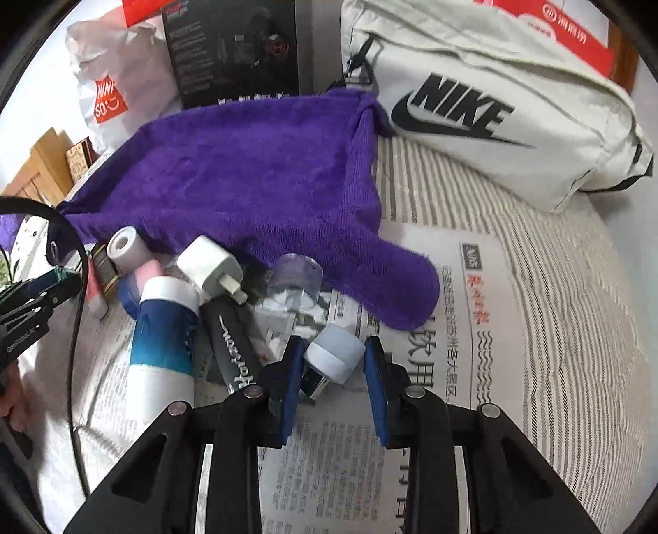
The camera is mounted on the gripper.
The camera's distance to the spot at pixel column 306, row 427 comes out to 104 mm.
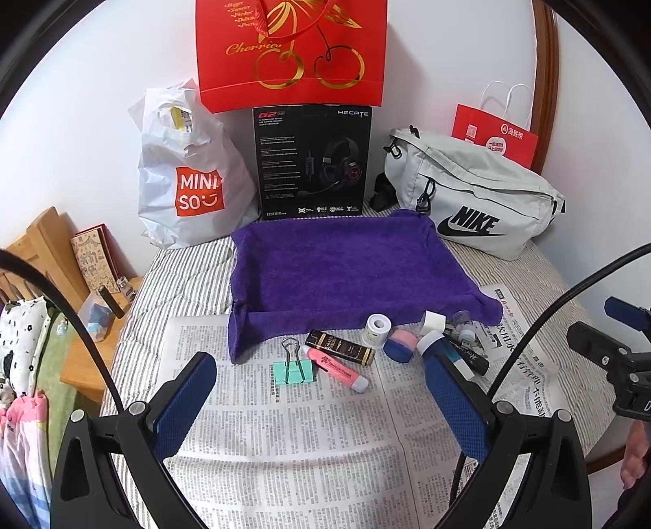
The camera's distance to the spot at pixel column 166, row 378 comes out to 247 mm.
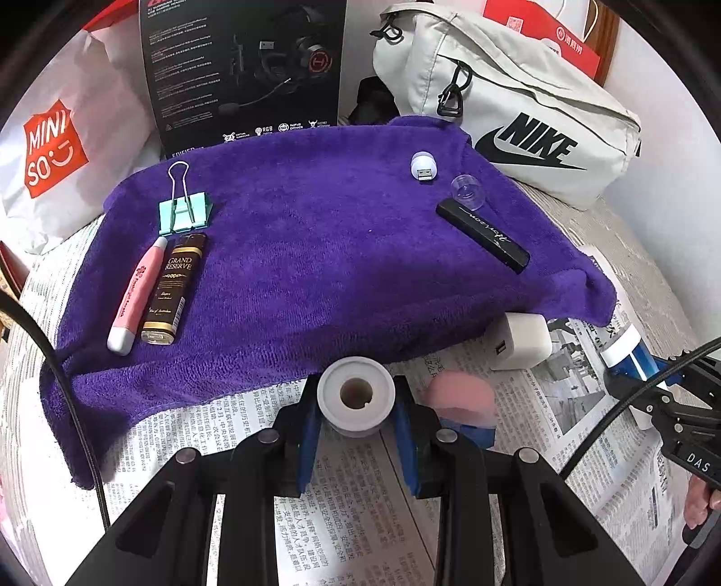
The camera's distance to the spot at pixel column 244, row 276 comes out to 153 mm.
